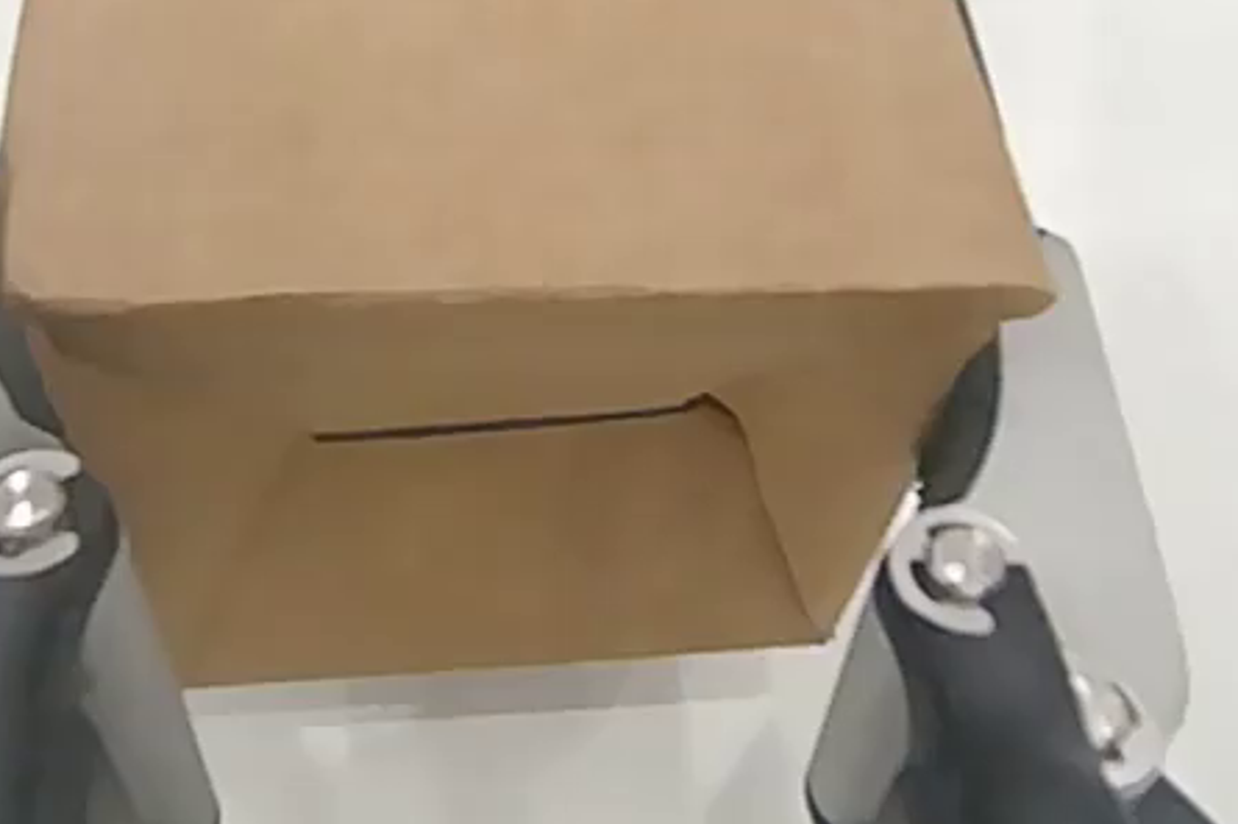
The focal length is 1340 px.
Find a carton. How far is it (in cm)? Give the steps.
Pixel: (477, 26)
Endpoints: (17, 63), (958, 9)
Size in the image = √((958 - 17)² + (63 - 9)²) = 943 px
Real size ≈ 7.8 cm
Depth = focal length · real size / size in the image = 1340 · 7.8 / 943 = 11.1 cm
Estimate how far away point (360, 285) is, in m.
0.094
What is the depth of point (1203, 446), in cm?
21.6
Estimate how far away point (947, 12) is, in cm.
11.3
